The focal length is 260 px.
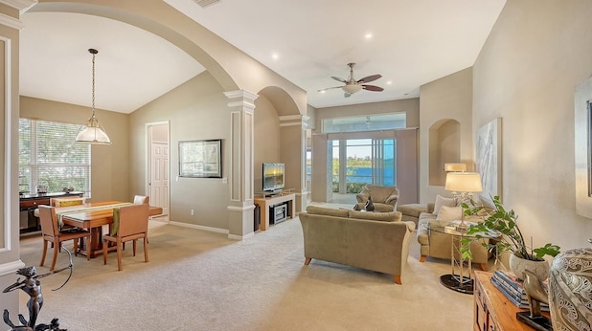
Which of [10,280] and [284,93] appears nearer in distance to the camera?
[10,280]

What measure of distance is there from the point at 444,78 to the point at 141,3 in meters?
6.23

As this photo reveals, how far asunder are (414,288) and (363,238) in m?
0.75

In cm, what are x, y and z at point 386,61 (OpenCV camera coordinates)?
(181, -208, 516)

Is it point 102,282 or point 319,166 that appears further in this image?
point 319,166

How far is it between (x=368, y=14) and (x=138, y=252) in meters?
4.99

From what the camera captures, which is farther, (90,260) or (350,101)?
(350,101)

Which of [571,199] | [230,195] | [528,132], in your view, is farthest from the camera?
[230,195]

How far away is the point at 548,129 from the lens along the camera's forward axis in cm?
224

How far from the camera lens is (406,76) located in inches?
237

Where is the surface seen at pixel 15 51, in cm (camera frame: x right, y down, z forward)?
(-221, -91, 206)

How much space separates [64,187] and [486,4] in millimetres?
8289

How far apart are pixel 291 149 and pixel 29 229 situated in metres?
5.69

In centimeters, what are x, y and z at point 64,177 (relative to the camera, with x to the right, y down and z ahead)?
(-511, 26, 575)

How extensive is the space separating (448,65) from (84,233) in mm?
7218

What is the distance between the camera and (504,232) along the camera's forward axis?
55.3 inches

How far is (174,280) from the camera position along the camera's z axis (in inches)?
124

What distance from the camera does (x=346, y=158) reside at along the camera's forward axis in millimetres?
9228

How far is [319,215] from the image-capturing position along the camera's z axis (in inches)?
135

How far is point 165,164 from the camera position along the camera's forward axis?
279 inches

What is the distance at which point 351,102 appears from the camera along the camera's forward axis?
8767mm

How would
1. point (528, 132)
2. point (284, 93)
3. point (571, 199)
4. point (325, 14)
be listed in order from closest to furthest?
point (571, 199), point (528, 132), point (325, 14), point (284, 93)

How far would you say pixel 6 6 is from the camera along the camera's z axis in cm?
199
